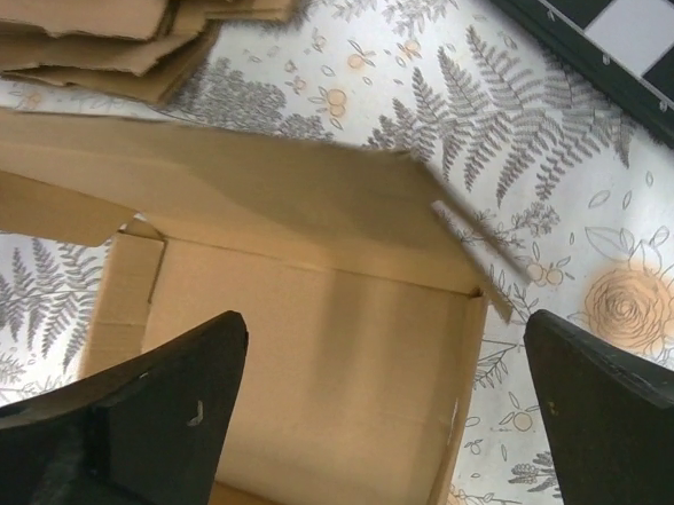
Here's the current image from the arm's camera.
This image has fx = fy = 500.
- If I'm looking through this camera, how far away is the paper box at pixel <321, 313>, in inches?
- 10.9 in
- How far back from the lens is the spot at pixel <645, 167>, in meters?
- 0.237 m
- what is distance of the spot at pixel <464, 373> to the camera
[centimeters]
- 24.5 cm
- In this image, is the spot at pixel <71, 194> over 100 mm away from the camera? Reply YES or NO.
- YES
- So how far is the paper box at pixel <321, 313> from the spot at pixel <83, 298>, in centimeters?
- 16.2 cm
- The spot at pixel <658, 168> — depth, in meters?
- 0.235 m
